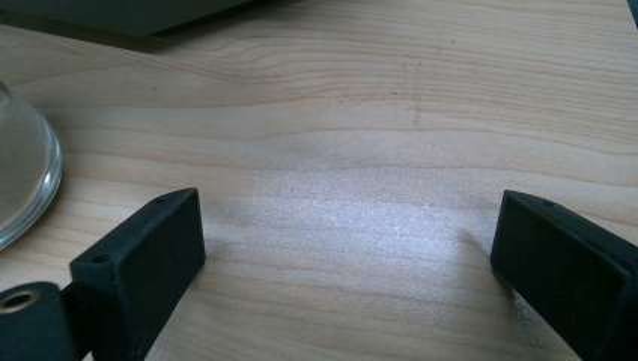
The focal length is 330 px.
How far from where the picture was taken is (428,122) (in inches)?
3.76

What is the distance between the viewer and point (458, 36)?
114 mm

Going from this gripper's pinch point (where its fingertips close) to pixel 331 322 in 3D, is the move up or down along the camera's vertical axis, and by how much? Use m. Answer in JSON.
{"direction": "down", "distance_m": 0.024}

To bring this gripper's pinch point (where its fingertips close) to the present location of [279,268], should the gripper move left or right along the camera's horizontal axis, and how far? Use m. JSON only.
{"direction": "left", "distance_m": 0.018}

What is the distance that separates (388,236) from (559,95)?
7.4 centimetres

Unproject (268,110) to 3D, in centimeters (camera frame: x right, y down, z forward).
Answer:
(-1.5, -2.1, 9.7)

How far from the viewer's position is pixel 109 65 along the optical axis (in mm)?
106

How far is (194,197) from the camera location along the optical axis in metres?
0.062

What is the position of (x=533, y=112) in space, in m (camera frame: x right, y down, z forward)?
(0.065, -0.021, 0.098)

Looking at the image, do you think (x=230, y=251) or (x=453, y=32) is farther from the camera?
(x=453, y=32)

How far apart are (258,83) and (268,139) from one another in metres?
0.022

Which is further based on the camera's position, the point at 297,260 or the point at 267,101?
the point at 267,101

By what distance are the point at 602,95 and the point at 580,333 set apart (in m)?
0.087

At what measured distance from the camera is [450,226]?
3.14 inches

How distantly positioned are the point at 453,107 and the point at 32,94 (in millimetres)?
129

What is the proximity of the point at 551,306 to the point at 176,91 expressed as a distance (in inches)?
4.20

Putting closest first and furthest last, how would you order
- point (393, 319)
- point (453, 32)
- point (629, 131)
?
point (393, 319) → point (629, 131) → point (453, 32)

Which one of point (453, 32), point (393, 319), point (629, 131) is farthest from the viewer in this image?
point (453, 32)

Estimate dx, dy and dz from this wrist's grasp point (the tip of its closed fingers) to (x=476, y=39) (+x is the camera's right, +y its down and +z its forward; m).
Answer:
(0.046, -0.055, 0.001)

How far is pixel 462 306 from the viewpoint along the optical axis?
71 mm

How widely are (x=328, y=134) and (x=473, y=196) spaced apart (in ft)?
0.137

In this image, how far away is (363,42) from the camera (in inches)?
4.42

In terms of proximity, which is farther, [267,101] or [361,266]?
[267,101]

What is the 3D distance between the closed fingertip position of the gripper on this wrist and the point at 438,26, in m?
0.071

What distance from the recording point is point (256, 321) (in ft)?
0.227

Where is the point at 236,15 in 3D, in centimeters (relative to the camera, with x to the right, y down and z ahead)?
(-3.0, -6.0, 11.9)

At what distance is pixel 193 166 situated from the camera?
3.46 inches
